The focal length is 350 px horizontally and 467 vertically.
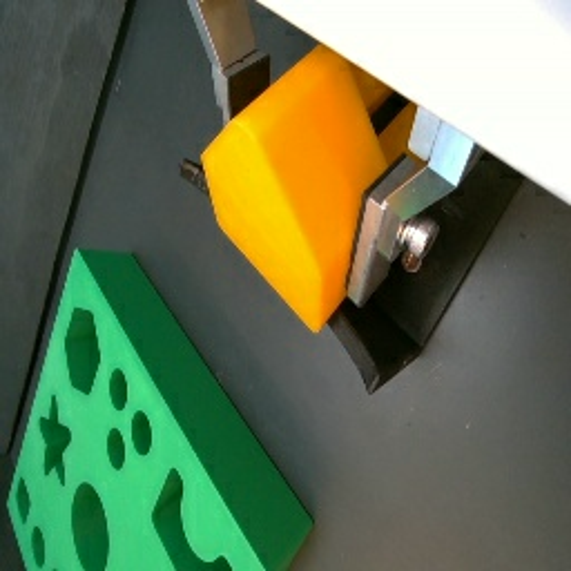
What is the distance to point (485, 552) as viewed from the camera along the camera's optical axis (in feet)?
0.54

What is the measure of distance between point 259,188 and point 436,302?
107mm

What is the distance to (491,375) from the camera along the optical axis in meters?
0.16

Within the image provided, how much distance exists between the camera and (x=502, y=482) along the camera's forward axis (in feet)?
0.53

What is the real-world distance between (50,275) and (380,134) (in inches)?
15.14

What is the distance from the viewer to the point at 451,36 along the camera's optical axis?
0.07 metres

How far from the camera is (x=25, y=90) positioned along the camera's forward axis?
1.051 feet

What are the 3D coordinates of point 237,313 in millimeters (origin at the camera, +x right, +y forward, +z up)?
(-29, 248, -14)

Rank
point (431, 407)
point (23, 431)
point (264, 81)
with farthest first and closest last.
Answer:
point (23, 431), point (431, 407), point (264, 81)

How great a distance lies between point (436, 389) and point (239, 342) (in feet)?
0.42

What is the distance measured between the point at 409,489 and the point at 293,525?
0.07m

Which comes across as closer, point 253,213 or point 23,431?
point 253,213

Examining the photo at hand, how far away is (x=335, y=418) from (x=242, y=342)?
0.08 m

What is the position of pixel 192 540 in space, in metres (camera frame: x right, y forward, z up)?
(-0.050, 0.201, -0.110)

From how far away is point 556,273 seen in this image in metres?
0.15

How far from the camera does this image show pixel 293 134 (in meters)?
0.11

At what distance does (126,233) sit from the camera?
0.32 m

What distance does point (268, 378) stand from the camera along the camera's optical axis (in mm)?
233

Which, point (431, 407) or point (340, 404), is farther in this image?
point (340, 404)

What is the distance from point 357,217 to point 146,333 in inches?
7.33

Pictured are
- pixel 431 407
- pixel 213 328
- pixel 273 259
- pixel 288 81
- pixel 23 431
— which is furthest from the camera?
pixel 23 431

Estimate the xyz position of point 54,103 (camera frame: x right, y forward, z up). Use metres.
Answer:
(-0.212, 0.327, 0.131)

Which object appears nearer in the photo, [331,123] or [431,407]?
[331,123]
